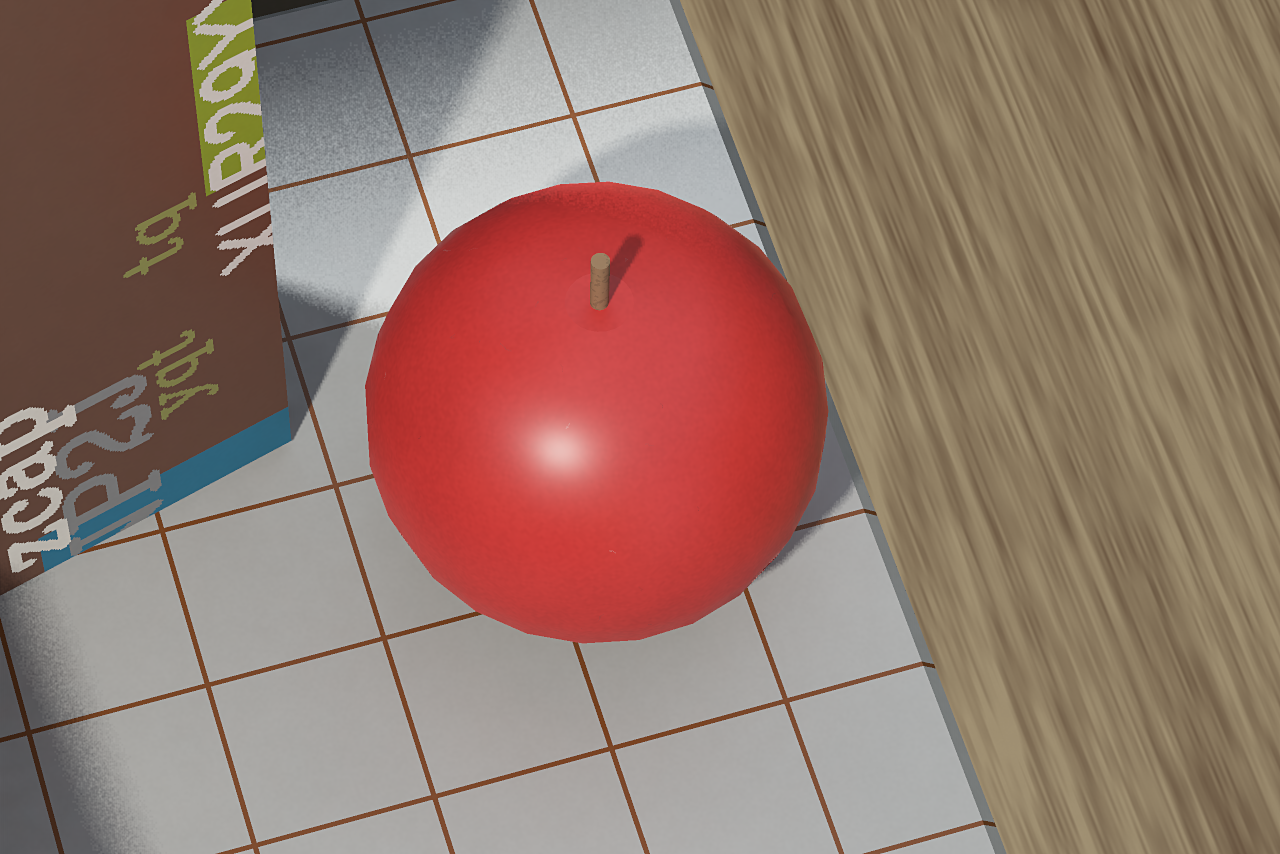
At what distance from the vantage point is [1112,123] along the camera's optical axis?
1.719 meters

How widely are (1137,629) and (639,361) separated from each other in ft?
3.430

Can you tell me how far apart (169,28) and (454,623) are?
11.9 cm

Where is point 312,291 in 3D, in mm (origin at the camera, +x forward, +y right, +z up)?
(655, -48, 20)

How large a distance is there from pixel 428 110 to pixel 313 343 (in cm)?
4.3

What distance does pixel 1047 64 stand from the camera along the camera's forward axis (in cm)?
173.2

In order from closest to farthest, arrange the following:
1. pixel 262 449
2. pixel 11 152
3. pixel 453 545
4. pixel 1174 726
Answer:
1. pixel 11 152
2. pixel 453 545
3. pixel 262 449
4. pixel 1174 726

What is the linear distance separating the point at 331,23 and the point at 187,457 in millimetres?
84

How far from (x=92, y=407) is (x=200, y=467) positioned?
0.110 ft

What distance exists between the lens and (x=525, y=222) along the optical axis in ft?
1.963

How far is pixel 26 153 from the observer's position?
545 millimetres

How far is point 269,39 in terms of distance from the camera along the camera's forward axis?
677mm

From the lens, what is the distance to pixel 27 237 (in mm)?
560

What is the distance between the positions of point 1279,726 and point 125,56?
3.614 feet

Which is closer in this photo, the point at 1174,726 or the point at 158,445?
the point at 158,445

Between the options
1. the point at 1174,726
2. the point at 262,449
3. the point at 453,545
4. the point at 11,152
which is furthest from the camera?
the point at 1174,726

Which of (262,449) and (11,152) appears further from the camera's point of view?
(262,449)

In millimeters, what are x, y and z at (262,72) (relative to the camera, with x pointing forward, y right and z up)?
(674, -56, 53)

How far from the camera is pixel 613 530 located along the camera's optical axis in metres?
0.586

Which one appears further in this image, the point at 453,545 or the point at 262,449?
the point at 262,449

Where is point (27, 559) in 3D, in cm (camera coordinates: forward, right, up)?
(62.5, -8.5, -1.8)

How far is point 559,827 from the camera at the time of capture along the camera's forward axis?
614mm

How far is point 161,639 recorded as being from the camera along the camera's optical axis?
627 millimetres
